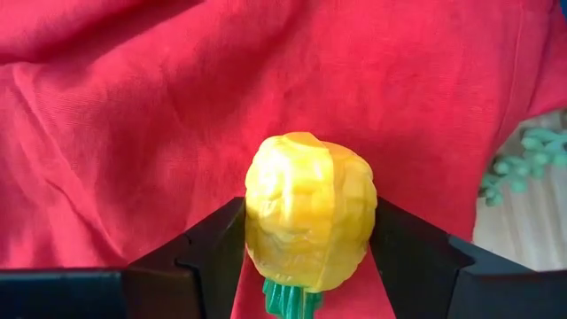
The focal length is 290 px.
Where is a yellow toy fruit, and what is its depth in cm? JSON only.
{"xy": [308, 211], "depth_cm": 8.4}
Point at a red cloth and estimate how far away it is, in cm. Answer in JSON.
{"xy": [177, 105], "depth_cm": 11.4}
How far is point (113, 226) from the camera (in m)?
0.121
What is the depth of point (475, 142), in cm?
12.0
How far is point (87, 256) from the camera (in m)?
0.124
